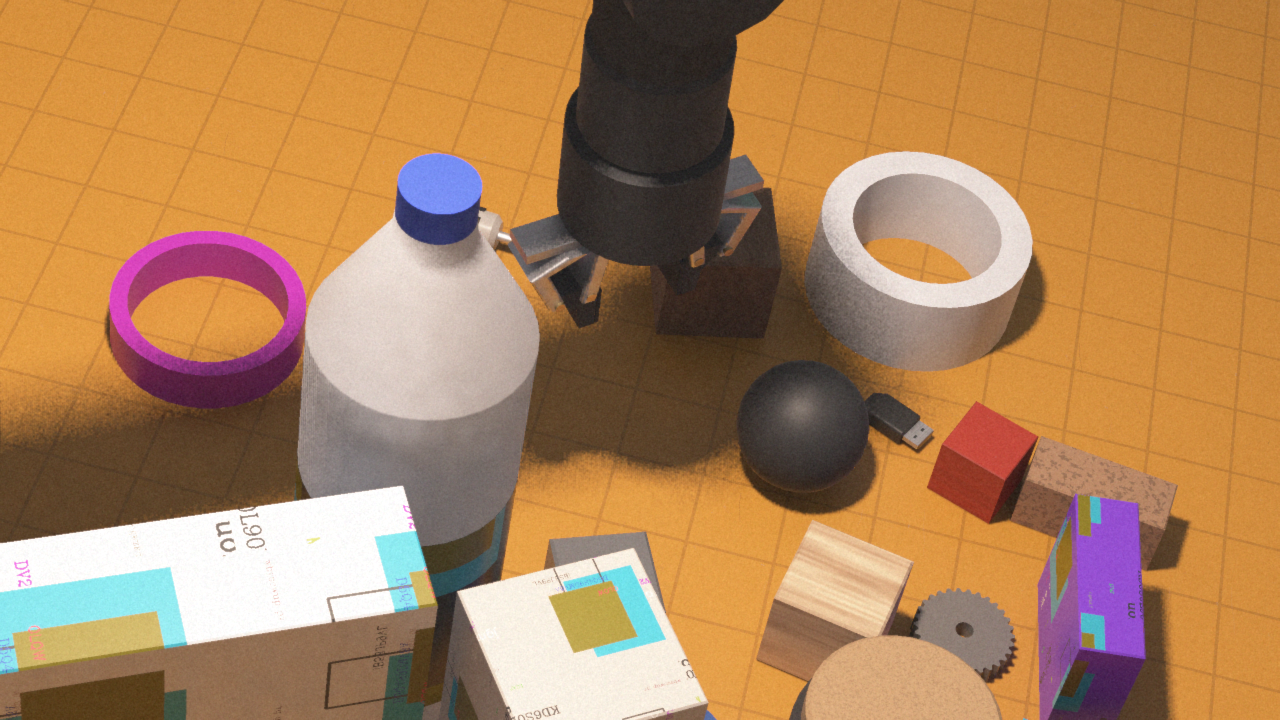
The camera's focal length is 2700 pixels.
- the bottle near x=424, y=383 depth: 98 cm
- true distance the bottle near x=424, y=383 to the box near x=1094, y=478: 42 cm
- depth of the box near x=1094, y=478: 128 cm
